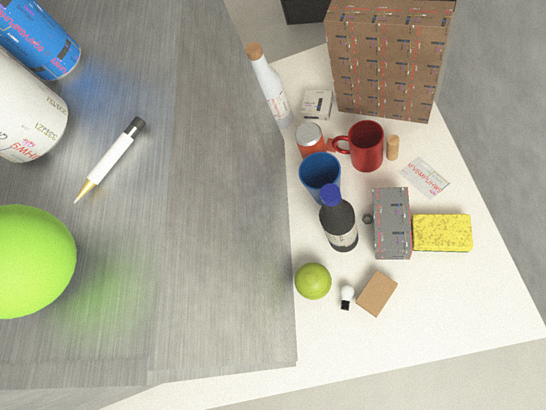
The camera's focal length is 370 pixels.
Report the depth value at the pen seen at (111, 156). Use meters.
0.310
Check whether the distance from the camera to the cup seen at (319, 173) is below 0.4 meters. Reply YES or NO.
NO
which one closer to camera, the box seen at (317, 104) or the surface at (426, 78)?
surface at (426, 78)
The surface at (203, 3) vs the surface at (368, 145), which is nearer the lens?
surface at (203, 3)
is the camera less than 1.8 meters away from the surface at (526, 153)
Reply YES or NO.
YES
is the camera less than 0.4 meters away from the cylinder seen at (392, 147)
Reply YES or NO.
NO
